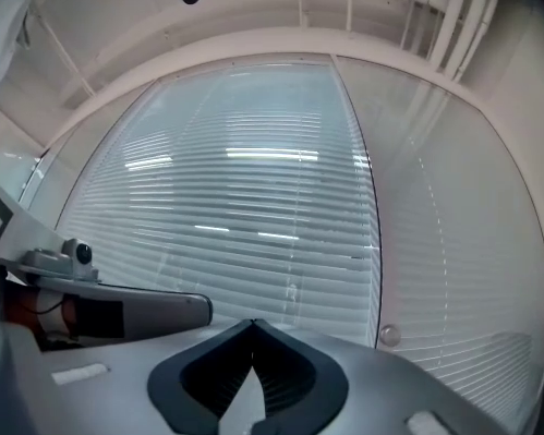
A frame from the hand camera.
camera depth of the point at (405, 240) = 10.9 in
camera depth of the point at (347, 188) = 13.3 in
camera depth of the point at (275, 124) = 17.3 in
camera depth of the point at (376, 196) = 12.5 in
camera depth of the point at (239, 307) = 9.7 in
